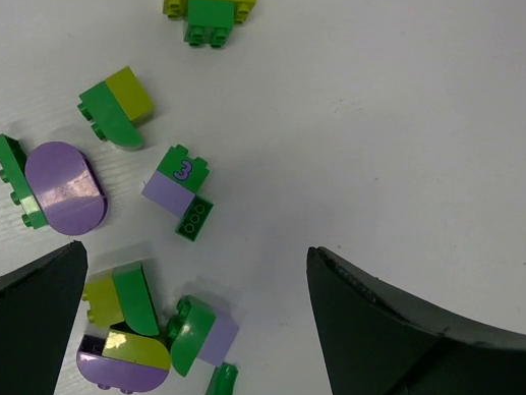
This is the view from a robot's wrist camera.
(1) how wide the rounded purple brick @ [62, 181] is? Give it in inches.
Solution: About 1.6 in.
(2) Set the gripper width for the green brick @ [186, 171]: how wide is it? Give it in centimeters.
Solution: About 1.9 cm.
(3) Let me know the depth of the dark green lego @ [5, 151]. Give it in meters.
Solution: About 0.251 m.
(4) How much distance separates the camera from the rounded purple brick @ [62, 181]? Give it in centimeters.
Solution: About 25.6 cm.
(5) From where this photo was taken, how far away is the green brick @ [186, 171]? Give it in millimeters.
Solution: About 270 mm.
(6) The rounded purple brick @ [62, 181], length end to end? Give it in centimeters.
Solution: About 6.3 cm.
